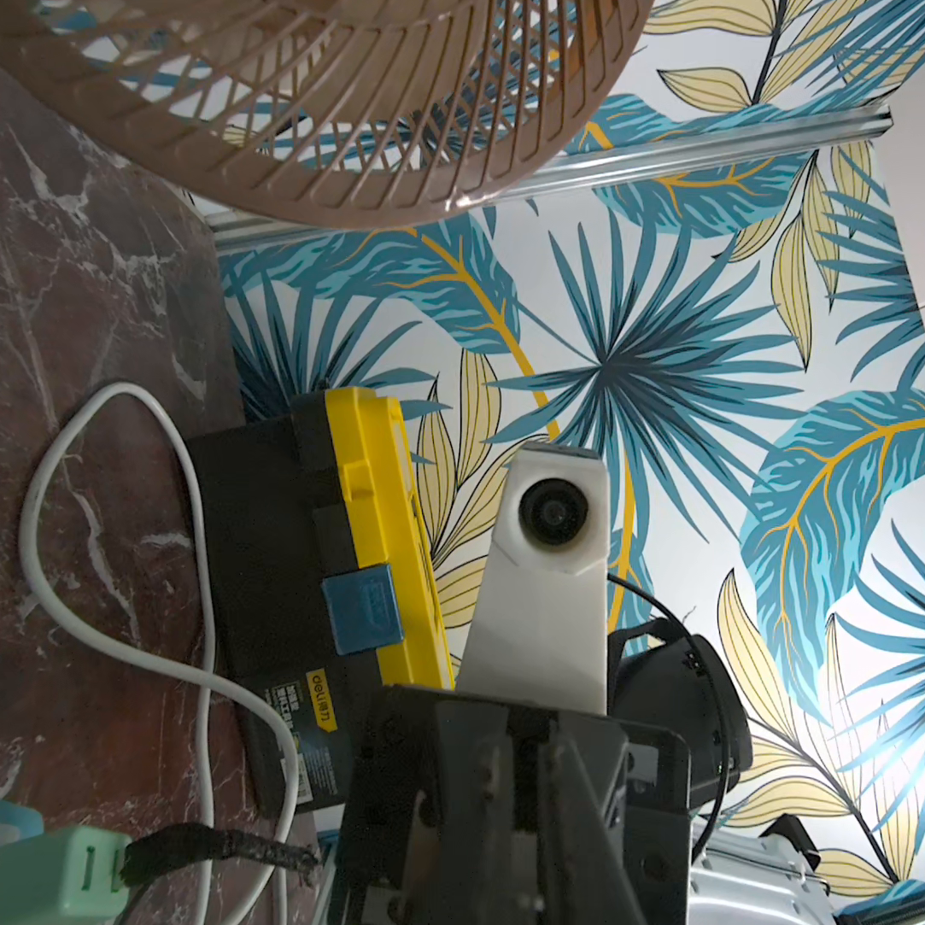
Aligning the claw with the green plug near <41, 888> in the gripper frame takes 16.2 centimeters left and 12.7 centimeters down.
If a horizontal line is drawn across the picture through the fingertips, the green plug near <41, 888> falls below it.
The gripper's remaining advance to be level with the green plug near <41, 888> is 4.6 centimeters.
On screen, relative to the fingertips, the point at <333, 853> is lower.
